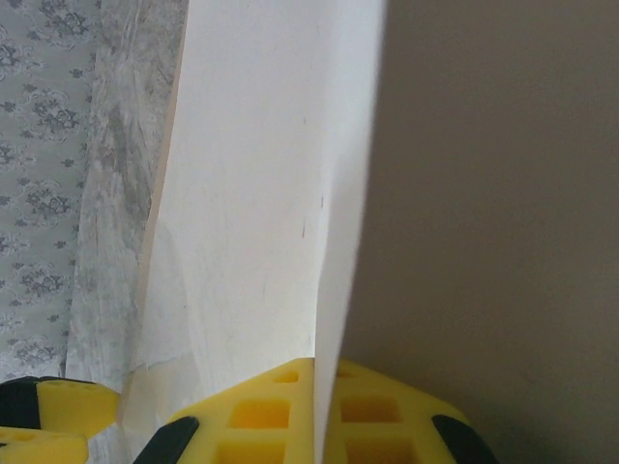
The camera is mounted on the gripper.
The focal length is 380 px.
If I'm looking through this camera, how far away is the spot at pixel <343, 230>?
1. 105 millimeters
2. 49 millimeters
1.
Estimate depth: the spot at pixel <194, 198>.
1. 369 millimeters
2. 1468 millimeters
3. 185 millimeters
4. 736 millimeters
3.
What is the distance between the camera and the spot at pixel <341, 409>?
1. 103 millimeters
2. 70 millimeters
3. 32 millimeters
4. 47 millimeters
2.
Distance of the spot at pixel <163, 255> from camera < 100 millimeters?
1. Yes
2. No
2.
